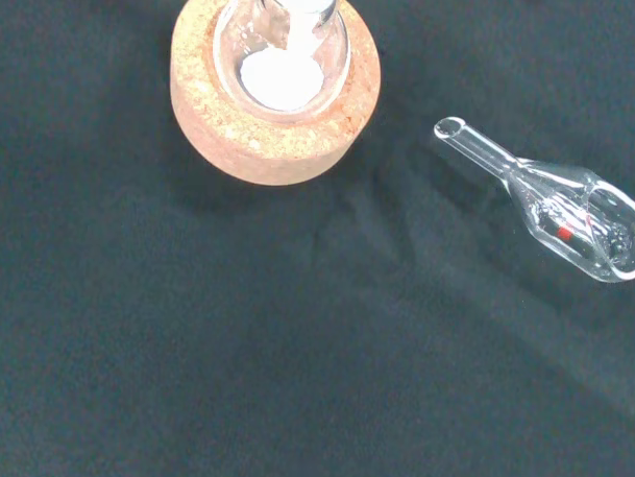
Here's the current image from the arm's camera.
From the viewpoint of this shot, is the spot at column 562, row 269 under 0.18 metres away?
no
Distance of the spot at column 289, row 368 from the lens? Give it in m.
0.237 metres
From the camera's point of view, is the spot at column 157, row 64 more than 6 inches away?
yes
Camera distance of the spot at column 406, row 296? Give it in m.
0.257 metres
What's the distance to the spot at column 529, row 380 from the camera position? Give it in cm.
26.2 centimetres
